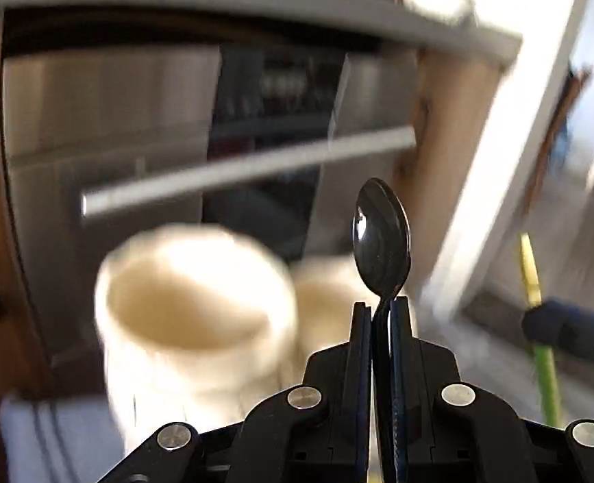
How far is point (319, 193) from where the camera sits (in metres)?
0.59

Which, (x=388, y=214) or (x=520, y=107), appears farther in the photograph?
(x=520, y=107)

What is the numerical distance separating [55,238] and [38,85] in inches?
5.11

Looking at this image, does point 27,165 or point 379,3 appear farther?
point 379,3

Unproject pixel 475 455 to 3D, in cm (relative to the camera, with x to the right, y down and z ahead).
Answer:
(2.9, 3.8, 6.2)

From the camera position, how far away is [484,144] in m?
0.99

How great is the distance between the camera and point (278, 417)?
77 mm

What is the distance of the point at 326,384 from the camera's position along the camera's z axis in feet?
0.29

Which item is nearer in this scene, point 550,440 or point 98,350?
point 550,440

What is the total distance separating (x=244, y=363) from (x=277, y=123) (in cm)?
35.8

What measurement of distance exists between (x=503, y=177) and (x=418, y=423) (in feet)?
3.46

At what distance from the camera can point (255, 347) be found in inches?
5.91

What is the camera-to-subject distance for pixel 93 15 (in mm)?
282

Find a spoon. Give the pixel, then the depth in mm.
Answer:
(381, 238), 144 mm

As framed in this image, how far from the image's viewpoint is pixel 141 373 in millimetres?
141

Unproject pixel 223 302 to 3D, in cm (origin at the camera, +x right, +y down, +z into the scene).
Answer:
(-3.6, 2.9, 19.8)

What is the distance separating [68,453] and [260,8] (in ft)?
1.22

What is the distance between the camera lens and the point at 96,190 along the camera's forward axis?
0.34 meters
